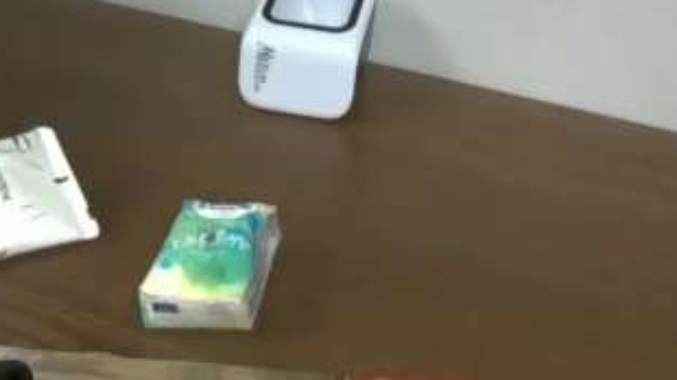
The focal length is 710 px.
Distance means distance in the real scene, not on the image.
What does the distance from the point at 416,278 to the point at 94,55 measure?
0.38 metres

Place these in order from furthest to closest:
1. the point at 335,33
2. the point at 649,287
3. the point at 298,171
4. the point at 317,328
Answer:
the point at 335,33
the point at 298,171
the point at 649,287
the point at 317,328

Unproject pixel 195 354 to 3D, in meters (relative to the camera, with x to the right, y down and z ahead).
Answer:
(-0.066, 0.076, 0.340)

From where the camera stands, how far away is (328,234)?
428mm

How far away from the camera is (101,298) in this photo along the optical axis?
369 millimetres

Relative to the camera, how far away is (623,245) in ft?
1.44

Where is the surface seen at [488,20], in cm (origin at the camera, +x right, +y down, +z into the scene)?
(13.1, -14.8, 60.5)

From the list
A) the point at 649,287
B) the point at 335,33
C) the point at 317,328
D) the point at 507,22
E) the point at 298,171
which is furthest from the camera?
the point at 507,22

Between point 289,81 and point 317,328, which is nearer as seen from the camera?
point 317,328

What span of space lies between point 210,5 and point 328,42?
22.3cm

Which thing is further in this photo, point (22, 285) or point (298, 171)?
point (298, 171)

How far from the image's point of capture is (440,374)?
1.115 feet

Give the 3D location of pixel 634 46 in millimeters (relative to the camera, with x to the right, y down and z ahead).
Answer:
(247, -119, 569)

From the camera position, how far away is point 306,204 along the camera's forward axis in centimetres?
45.4

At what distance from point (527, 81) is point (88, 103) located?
365 mm

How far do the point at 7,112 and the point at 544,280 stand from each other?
0.39m

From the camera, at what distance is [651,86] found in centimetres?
57.9

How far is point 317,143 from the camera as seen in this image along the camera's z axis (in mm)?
522

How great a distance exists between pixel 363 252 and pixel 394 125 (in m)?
0.17

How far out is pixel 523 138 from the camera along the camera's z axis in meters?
0.55

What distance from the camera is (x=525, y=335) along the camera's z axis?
36.5 cm

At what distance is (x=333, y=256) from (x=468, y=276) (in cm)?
7.8

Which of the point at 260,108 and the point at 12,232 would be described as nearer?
the point at 12,232
